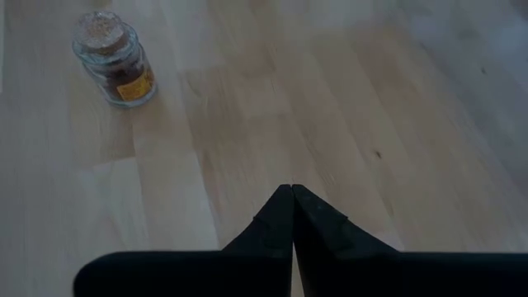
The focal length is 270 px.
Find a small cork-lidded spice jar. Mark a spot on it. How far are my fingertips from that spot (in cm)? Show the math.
Where the fingertips would meet: at (292, 195), depth ≈ 10.9 cm
Small cork-lidded spice jar: at (109, 50), depth ≈ 16.4 cm
Ahead = object depth - fingertip depth = 16.4 - 10.9 = 5.5 cm
Right of the fingertips ≈ -10.8 cm
Down from the fingertips ≈ -8.0 cm
Distance = √(ahead² + right² + down²) = √(5.5² + (-10.8)² + (-8.0)²) = 14.5 cm
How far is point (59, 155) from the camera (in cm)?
18.9
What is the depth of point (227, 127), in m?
0.217
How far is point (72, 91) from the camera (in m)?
0.210
